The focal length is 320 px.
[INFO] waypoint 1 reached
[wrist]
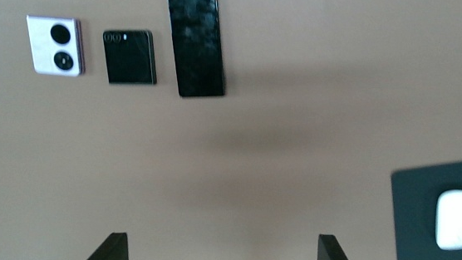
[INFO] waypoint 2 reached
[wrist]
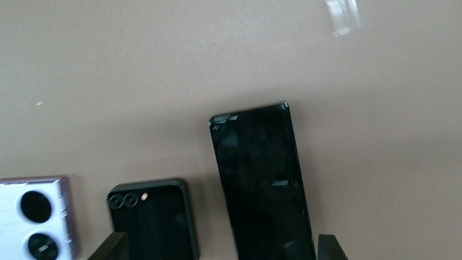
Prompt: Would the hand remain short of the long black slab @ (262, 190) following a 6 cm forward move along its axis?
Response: yep

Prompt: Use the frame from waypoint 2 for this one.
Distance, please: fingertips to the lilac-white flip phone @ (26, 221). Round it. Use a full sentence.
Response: The distance from the fingertips to the lilac-white flip phone @ (26, 221) is 23 cm.

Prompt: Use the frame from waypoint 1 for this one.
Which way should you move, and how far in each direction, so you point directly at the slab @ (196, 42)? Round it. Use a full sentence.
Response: The sideways and vertical offset from the gripper's axis to the slab @ (196, 42) is 6 cm left and 15 cm up.

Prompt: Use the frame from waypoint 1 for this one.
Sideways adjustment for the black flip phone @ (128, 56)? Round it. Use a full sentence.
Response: Seen from the wrist camera, the black flip phone @ (128, 56) is offset from the fingertips by 16 cm left.

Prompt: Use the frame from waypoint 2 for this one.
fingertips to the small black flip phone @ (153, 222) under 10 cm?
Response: nope

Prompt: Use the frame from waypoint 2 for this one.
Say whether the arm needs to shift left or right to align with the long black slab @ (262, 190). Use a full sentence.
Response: To bring the tool in line with the long black slab @ (262, 190), nudge it right.

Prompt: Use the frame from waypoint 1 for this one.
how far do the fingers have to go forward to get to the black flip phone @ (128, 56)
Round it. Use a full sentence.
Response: For the fingertips to be even with the black flip phone @ (128, 56), the arm must advance 33 cm.

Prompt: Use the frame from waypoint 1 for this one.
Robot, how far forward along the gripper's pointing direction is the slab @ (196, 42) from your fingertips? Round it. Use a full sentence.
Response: Along where the gripper points, the separation between its tips and the slab @ (196, 42) is 32 cm.

